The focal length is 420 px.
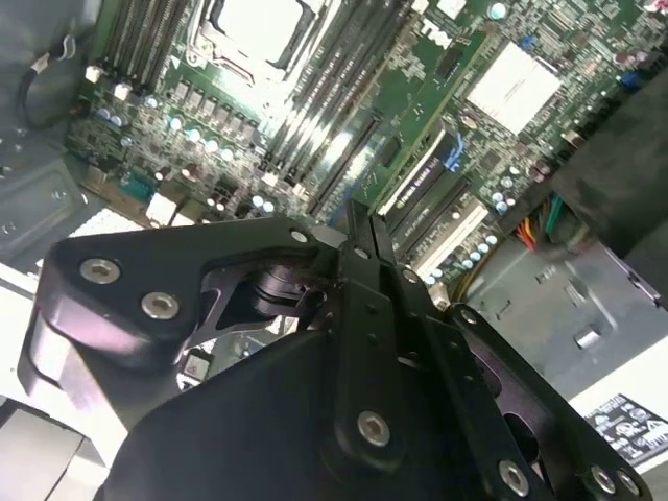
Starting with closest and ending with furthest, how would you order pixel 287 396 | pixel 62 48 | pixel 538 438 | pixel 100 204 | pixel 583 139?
pixel 287 396, pixel 538 438, pixel 62 48, pixel 583 139, pixel 100 204

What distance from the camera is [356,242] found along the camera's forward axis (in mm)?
135

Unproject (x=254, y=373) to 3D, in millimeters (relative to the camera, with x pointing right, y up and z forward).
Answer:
(-14, -22, 74)

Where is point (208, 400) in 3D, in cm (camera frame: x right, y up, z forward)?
(-2.0, -2.4, 6.5)

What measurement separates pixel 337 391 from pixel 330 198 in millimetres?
260

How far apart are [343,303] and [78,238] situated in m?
0.055

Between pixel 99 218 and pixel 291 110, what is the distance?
0.153 metres

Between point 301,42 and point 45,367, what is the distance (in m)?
0.242

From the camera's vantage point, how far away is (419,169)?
23.1 cm

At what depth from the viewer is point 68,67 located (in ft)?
0.877

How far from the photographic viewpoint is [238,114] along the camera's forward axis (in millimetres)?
290

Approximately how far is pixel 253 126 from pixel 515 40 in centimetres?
17.9

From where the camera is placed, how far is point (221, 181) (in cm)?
32.0

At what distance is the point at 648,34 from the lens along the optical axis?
0.249 m

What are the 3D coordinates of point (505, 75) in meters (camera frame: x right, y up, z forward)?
(0.109, 0.108, 0.258)

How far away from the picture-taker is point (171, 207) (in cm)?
30.2

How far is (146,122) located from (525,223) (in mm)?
282

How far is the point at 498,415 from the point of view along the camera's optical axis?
0.080m

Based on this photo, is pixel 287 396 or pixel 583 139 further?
pixel 583 139

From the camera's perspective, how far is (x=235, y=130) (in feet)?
0.970

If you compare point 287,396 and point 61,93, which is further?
point 61,93

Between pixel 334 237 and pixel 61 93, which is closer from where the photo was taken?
pixel 334 237

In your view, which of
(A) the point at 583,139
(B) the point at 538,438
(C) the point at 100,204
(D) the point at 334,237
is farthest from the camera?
(C) the point at 100,204
